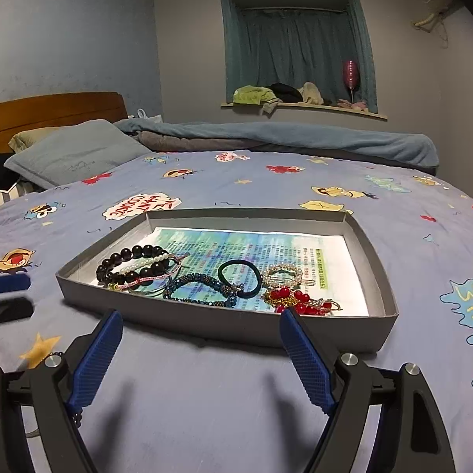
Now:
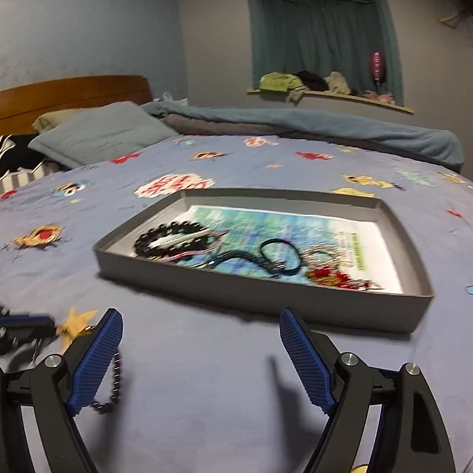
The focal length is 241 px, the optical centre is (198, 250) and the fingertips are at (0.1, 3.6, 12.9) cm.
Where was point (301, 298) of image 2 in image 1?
[255, 322]
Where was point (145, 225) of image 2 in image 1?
[109, 249]
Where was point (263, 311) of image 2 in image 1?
[218, 336]
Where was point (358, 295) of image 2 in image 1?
[314, 320]
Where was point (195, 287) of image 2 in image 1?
[150, 314]
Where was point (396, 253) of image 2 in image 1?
[361, 269]
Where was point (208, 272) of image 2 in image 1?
[161, 300]
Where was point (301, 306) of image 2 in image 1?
[257, 330]
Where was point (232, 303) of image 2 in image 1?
[187, 330]
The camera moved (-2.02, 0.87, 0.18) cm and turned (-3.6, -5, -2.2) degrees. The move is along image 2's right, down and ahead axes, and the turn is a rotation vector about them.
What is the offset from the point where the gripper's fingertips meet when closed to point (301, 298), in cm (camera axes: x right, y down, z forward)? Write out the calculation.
Same point in image 1: (255, 322)
Lens distortion: too large to triangulate
Estimated depth: about 14.0 cm
Right of the camera: about 6.4 cm
Down from the camera: about 3.0 cm
Offset = (right, down, depth) - fingertips = (6.4, 3.0, 14.0) - (0.1, 3.6, 12.9) = (6.3, -0.6, 1.1) cm
Would the fingertips close on that exact spot? no
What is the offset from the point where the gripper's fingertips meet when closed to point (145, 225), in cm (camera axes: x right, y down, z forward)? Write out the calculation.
Same point in image 1: (109, 249)
Lens distortion: too large to triangulate
Estimated depth: about 29.5 cm
Right of the camera: about -6.7 cm
Down from the camera: about -3.1 cm
Offset = (right, down, depth) - fingertips = (-6.7, -3.1, 29.5) - (0.1, 3.6, 12.9) = (-6.8, -6.7, 16.6) cm
Would the fingertips close on that exact spot? no
